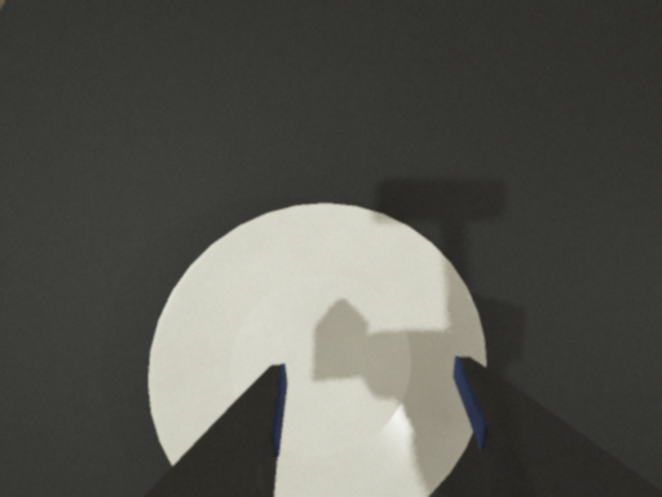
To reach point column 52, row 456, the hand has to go left.
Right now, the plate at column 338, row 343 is 12.3 cm from the gripper tips.
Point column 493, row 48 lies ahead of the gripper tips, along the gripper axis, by 20.3 cm.
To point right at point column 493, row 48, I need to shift 10.0 cm to the right and 10.5 cm up.
